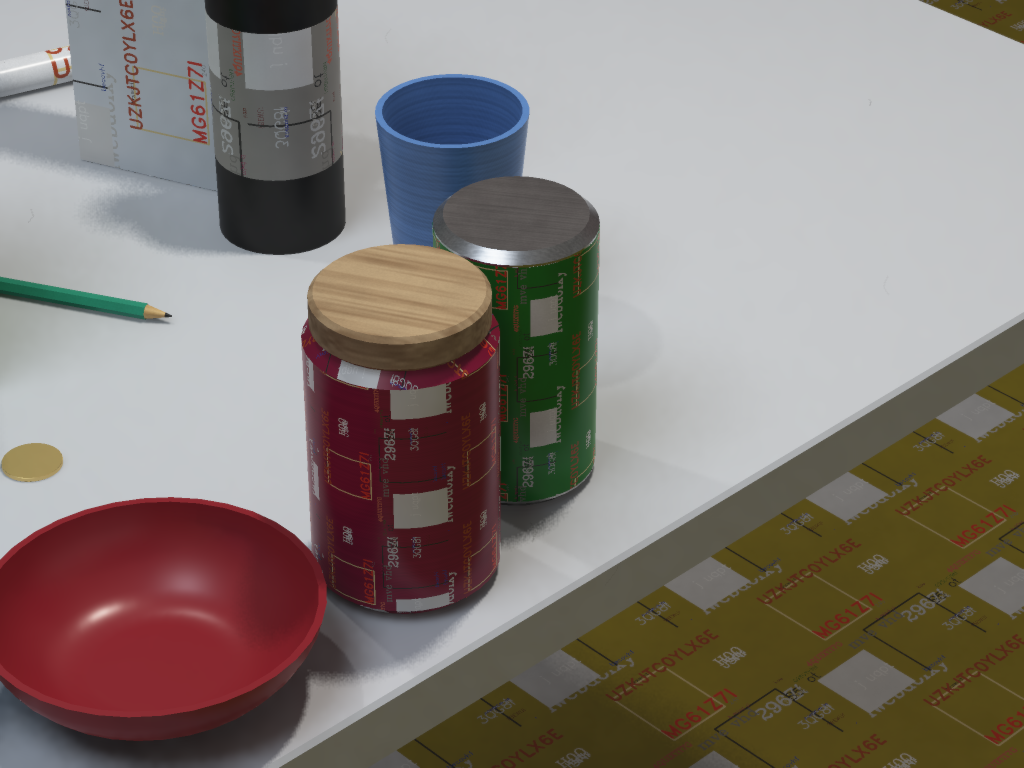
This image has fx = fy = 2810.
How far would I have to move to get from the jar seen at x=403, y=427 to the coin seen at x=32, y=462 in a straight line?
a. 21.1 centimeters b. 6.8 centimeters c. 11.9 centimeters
a
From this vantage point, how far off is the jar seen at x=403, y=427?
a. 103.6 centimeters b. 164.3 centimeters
a
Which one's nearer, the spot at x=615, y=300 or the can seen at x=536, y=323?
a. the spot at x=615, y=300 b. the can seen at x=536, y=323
b
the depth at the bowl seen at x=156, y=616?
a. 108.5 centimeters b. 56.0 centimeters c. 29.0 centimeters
a
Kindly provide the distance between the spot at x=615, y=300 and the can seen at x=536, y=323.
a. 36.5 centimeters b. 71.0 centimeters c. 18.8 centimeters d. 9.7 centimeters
c
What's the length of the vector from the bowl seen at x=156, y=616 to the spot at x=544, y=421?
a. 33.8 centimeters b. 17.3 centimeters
b
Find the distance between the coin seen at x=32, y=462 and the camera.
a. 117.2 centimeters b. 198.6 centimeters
a
